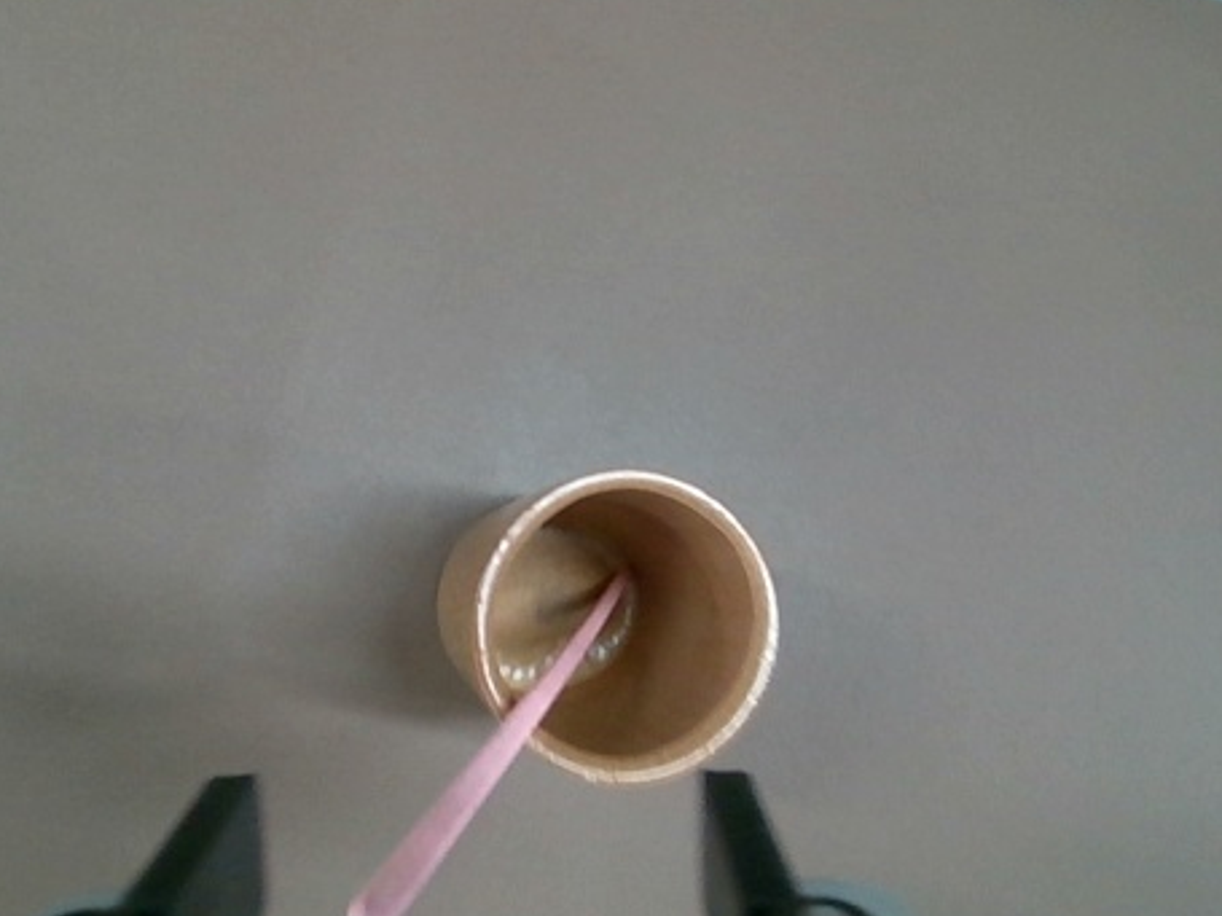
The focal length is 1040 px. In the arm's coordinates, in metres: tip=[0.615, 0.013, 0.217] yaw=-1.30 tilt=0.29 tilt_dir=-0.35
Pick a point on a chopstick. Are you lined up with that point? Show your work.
Chopstick: at (490, 772)
Where the gripper would land: (414, 678)
Error right in the image ≈ 0.009 m
Error up in the image ≈ -0.005 m
Image right, in the arm's axes = (cos(yaw), sin(yaw)) = (cos(-1.30), sin(-1.30)) = (0.267, -0.964)
Image up, in the arm's axes = (-sin(yaw), cos(yaw)) = (0.964, 0.267)
Move = error right · image right + error up · image up = 0.009 · (0.267, -0.964) + (-0.005) · (0.964, 0.267) = (-0.002, -0.010) m
Goal = tip + move = (0.615, 0.013) + (-0.002, -0.010) = (0.613, 0.003) m
Length of the move = √((-0.002)² + (-0.010)²) = 0.010 m
Lined up (within 0.02 m)? 0.010 < 0.02, so yes
